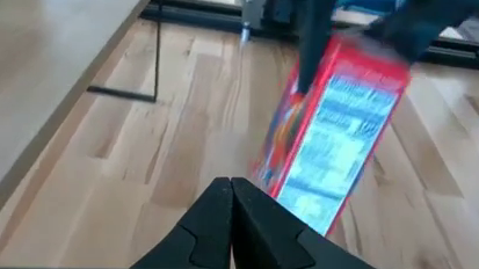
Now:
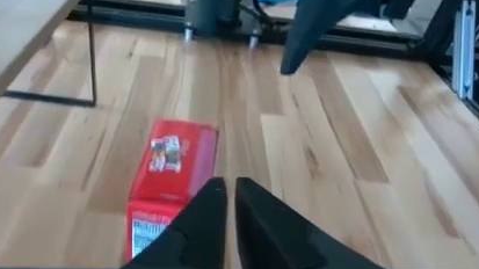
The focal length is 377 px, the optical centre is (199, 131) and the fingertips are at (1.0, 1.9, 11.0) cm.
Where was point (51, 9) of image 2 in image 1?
[131, 3]
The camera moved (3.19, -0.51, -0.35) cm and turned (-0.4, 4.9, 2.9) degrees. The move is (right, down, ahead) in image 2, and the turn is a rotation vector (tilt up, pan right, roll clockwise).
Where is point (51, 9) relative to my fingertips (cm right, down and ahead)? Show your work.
Same point in image 1: (131, 3)
Lens distortion: small
Without the rotation = (131, 3) rotated by (0.4, -4.9, -2.9) degrees = (90, 2)
Shift in x = 90 − 51 = 39 px
Pixels from centre = 90 − 199 = -109 px
Depth = (focal length × move right − pixels from centre × move ahead) ÷ shift = (377 × 3.19 − (-109) × (-0.35)) ÷ 39 = (1202.63 − 38.15) ÷ 39 = 1164.48 ÷ 39 = 29.9 cm
Right of the camera = (x − centre x) × depth ÷ focal length = (51 − 199) × 29.9 ÷ 377 = -11.7 cm
Down from the camera = (y − centre y) × depth ÷ focal length = (9 − 131) × 29.9 ÷ 377 = -9.7 cm
Offset = (right, down, depth) − fingertips = (-11.7, -9.7, 29.9) − (1.0, 1.9, 11.0) = (-12.7, -11.6, 18.9) cm
Between the fingers? no
